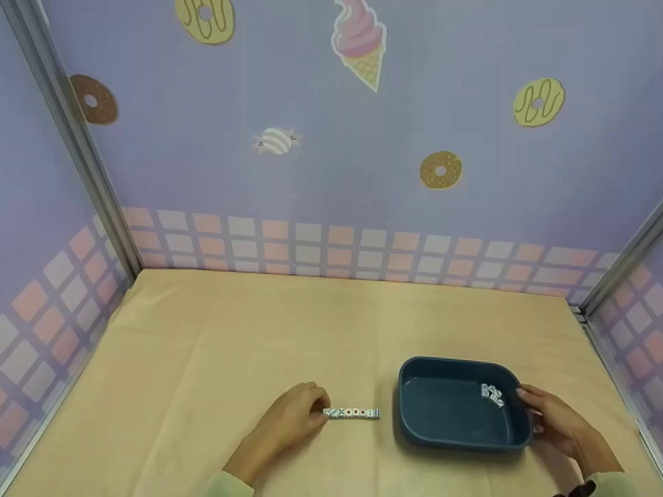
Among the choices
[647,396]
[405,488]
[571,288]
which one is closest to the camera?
[405,488]

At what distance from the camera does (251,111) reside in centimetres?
74.5

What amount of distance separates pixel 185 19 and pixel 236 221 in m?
0.39

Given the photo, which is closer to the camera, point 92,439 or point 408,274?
point 92,439

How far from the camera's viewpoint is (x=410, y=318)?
0.87m

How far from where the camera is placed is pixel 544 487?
600 millimetres

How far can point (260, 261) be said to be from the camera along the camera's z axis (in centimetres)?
94.2

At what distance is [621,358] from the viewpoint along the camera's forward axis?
2.744ft

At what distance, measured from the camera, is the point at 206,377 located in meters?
0.75

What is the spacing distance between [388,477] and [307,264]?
507mm

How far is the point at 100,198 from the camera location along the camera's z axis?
2.669 ft

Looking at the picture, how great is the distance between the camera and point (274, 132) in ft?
2.35

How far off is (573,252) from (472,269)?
250 millimetres

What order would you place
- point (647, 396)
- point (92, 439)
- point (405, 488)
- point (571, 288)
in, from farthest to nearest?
1. point (571, 288)
2. point (647, 396)
3. point (92, 439)
4. point (405, 488)

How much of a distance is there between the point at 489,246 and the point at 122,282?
90.2cm

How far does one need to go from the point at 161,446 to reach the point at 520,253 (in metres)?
0.85

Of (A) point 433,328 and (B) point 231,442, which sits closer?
(B) point 231,442

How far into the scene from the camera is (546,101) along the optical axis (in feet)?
2.06

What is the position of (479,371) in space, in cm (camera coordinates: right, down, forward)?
(32.1, 26.9, 75.7)

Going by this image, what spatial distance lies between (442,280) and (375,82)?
1.725ft

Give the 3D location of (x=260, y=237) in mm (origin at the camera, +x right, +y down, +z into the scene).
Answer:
(-168, -26, 888)

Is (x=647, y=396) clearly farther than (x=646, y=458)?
Yes

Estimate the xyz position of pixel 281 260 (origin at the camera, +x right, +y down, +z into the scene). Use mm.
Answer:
(-125, 30, 935)
